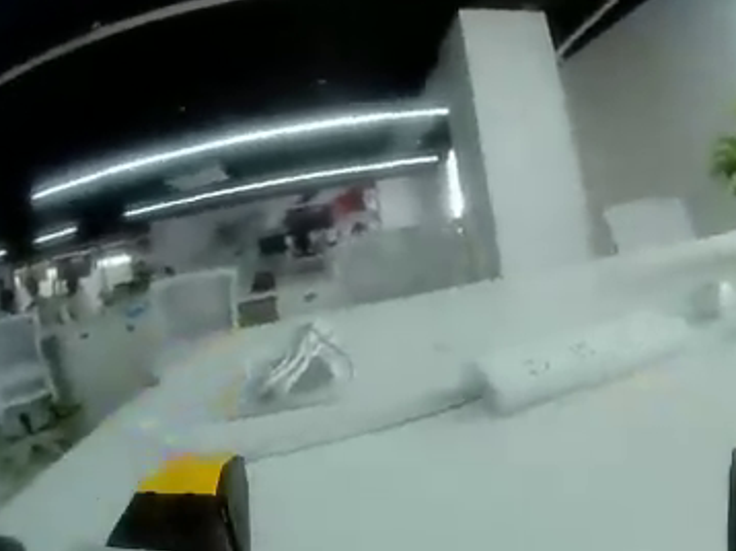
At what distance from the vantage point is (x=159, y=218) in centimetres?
447.4

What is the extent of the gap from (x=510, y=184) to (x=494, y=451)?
3053mm

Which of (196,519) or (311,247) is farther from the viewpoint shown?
(311,247)

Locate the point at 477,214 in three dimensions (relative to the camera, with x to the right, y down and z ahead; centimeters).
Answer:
(87.0, -48.4, 337.0)

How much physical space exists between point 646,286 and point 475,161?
2.756m

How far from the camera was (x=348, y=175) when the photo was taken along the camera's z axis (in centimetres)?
461.3

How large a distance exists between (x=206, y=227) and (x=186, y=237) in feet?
0.881

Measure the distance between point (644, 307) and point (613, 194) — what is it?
315.2 cm

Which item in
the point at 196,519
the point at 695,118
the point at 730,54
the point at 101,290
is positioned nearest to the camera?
the point at 196,519

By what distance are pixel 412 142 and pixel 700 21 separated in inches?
128.17

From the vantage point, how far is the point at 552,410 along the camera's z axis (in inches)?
11.60

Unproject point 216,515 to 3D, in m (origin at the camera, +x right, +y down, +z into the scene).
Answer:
(-0.037, 0.052, 0.083)

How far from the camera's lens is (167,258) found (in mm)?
4494

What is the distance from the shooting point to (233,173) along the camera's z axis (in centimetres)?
452.0

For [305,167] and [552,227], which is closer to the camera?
[552,227]

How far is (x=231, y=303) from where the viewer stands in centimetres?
203.6

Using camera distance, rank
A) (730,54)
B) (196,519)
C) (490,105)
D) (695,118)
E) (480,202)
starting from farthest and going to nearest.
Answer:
(480,202) > (490,105) > (695,118) > (730,54) > (196,519)

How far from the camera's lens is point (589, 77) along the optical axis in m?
3.074

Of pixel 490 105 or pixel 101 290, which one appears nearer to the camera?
pixel 490 105

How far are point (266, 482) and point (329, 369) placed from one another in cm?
21.1

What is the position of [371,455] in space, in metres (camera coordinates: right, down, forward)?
(-0.003, 0.129, 0.298)

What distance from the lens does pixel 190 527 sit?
0.250 feet

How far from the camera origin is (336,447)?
1.052ft
